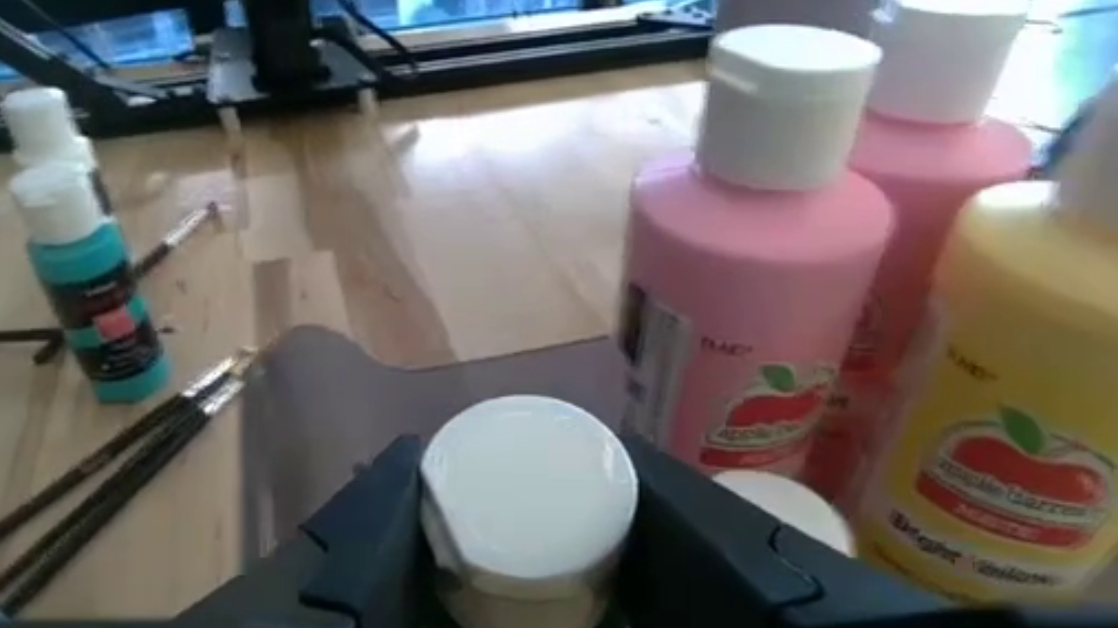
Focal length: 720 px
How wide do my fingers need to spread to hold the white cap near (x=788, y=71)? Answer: I'd estimate 0.025m.
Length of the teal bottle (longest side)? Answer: That's around 0.103m.
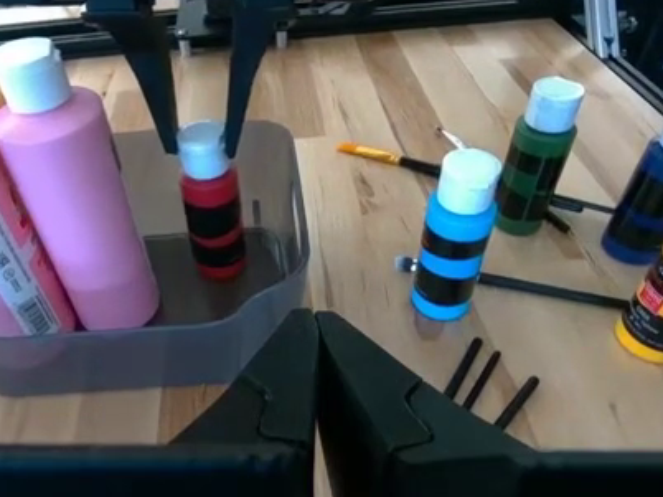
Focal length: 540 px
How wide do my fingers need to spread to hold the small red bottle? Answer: I'd estimate 0.031m.
